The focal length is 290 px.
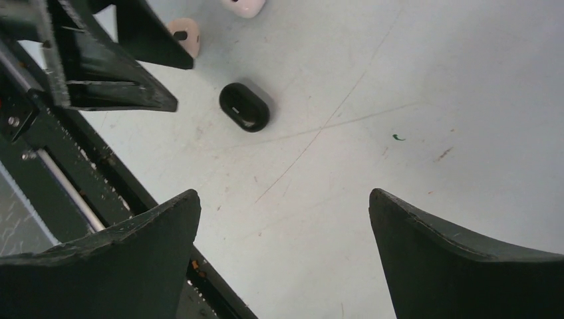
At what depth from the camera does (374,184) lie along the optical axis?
298mm

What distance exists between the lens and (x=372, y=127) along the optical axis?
30.1cm

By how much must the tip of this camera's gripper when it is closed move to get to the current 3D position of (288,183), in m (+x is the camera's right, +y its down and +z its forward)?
(0.005, 0.009, 0.173)

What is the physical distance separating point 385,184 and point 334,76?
0.420 feet

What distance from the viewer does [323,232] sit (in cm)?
30.9

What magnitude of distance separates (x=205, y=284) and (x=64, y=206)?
23.8 cm

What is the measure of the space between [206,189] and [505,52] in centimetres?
34.6

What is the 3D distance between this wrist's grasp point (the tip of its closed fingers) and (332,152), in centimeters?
17.2

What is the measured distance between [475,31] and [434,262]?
0.29 m

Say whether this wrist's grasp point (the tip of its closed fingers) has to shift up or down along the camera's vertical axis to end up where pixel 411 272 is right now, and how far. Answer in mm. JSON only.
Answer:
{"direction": "down", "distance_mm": 22}

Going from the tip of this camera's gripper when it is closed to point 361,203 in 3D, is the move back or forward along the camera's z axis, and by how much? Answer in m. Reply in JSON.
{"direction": "forward", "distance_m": 0.151}

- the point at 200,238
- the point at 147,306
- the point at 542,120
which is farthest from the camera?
the point at 200,238

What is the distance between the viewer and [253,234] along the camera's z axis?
33.0cm

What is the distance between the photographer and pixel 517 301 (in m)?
0.06

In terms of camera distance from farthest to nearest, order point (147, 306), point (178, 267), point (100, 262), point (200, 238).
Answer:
point (200, 238) → point (178, 267) → point (147, 306) → point (100, 262)

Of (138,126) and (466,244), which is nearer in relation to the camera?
(466,244)

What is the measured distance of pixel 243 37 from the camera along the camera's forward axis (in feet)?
1.14

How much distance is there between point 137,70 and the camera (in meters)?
0.23

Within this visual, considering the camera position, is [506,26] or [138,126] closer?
[506,26]

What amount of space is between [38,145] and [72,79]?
29.9cm

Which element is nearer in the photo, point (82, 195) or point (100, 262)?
point (100, 262)

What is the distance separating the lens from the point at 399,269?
0.11 meters

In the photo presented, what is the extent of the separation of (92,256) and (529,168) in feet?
1.10

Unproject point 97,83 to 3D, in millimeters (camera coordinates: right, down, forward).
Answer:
(-145, -59, 220)

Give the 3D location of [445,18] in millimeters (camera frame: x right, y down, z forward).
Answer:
(163, -143, 288)

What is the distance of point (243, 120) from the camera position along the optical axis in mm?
317

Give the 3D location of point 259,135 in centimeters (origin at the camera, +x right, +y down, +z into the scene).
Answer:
(-3.0, -2.9, 33.4)
